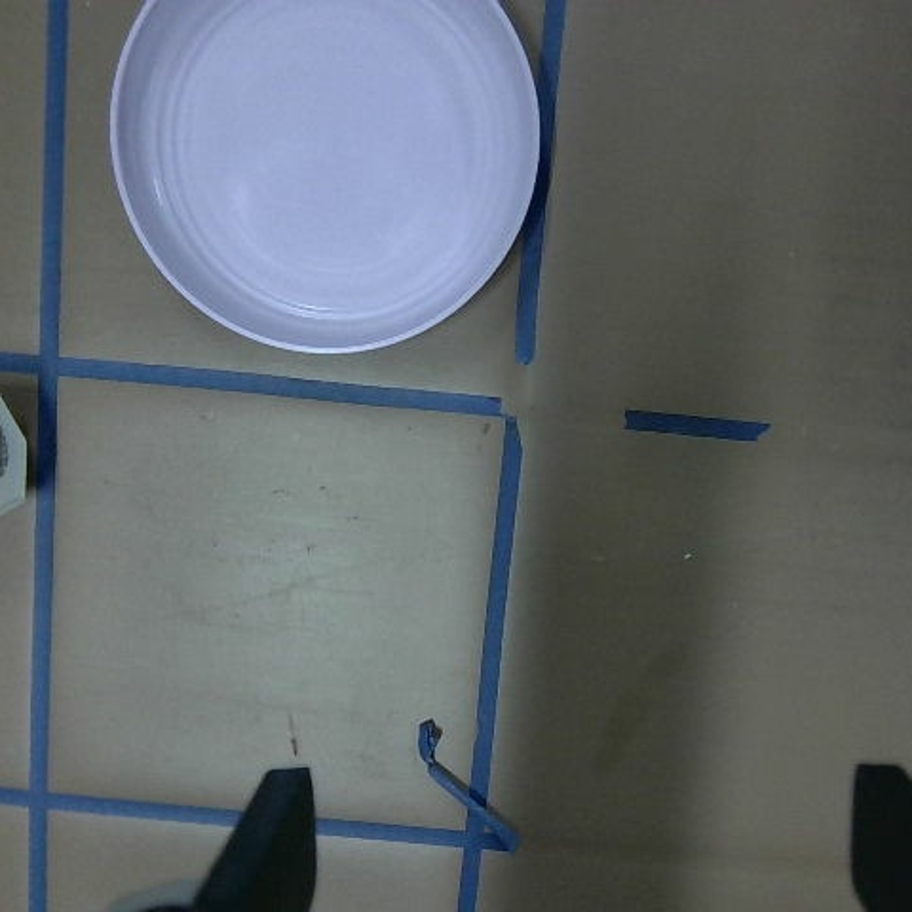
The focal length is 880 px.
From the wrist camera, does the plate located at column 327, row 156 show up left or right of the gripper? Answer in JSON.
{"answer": "left"}
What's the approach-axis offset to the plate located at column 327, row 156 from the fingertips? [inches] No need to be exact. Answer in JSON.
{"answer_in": 11}
